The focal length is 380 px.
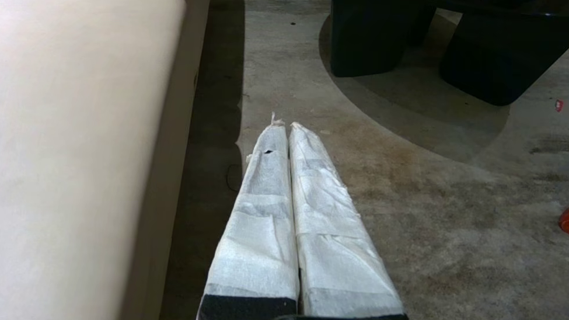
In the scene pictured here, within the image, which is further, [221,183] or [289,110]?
[289,110]

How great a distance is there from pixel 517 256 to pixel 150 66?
86.7 centimetres

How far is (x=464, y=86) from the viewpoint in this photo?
4.147 feet

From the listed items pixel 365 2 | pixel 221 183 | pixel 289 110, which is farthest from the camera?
pixel 289 110

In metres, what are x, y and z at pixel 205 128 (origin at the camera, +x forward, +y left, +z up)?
(1.057, 0.228, 0.090)

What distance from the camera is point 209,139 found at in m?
1.031

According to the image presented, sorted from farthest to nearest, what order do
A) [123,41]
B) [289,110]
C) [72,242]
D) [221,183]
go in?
[289,110] → [221,183] → [123,41] → [72,242]

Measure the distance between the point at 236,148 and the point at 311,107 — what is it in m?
0.286

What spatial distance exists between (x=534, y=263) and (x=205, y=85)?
0.973 meters

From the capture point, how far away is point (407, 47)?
1.411 metres

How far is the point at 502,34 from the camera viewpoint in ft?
3.605

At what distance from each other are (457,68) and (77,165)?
3.893 feet

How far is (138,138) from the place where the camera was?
1.446ft

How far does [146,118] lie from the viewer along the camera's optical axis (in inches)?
18.33

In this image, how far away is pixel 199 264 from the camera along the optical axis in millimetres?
791

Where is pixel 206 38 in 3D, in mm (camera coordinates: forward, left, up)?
(1361, 290, 446)

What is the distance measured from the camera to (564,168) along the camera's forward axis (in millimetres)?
1081

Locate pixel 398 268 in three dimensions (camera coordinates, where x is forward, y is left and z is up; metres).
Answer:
(0.834, -0.243, -0.233)

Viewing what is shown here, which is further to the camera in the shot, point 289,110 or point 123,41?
point 289,110

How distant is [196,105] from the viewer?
1.115m

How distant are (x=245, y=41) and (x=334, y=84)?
384 millimetres

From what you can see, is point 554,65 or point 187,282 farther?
point 554,65

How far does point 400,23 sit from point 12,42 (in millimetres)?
990
